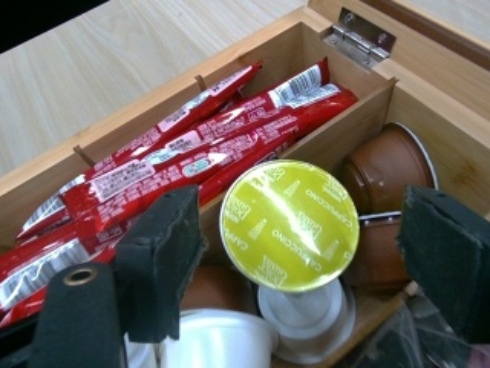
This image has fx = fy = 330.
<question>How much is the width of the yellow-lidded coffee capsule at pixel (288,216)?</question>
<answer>It's about 0.052 m across.</answer>
